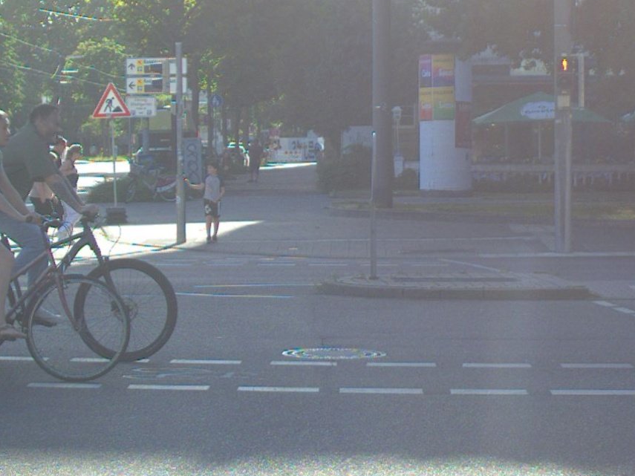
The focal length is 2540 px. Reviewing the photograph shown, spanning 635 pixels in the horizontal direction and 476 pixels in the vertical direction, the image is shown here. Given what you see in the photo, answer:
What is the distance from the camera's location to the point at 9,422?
14491 mm

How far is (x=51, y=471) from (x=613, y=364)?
22.9 ft

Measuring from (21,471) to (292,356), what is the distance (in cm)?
649

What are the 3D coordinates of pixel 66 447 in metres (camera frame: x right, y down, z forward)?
(-1.32, 1.09, 13.42)

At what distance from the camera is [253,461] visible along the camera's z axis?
12903 millimetres

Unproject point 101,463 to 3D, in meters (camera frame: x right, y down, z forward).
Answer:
(-1.08, 1.12, 12.76)

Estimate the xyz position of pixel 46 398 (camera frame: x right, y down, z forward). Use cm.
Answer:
(-168, 99, 1579)

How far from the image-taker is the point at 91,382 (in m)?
16.9

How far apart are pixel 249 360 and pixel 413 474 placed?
6227mm

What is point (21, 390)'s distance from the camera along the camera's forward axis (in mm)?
16248

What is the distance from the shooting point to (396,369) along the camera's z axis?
708 inches

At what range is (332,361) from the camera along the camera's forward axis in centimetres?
1860

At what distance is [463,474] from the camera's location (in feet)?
40.7

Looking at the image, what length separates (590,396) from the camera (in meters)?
16.3

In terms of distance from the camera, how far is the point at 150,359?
18.5m

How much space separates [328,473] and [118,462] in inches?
43.2
